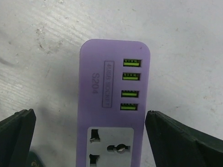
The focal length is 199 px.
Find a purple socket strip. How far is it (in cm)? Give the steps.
Pixel: (109, 117)
Endpoints: (77, 118), (144, 121)
Size in the image = √((144 - 77)² + (121 - 118)²) = 67 px
Real size ≈ 4.9 cm
Distance from the camera = focal length × real size / size in the image = 199 × 4.9 / 67 = 14.6 cm
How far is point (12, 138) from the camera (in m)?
0.109
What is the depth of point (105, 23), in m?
0.160
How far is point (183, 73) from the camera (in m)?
0.170
